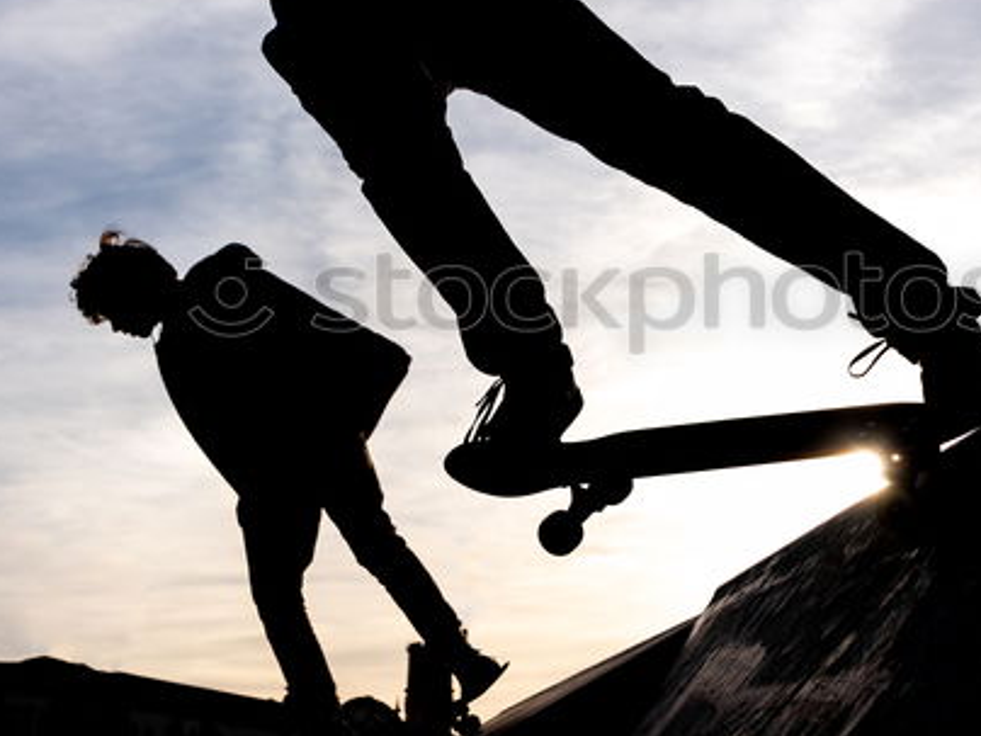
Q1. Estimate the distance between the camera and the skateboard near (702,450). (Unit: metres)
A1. 2.06m

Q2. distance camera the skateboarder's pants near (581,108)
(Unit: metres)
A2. 1.92m

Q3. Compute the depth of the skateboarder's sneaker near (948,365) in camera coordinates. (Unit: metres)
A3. 1.99m

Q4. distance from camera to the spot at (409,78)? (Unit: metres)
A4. 1.94m

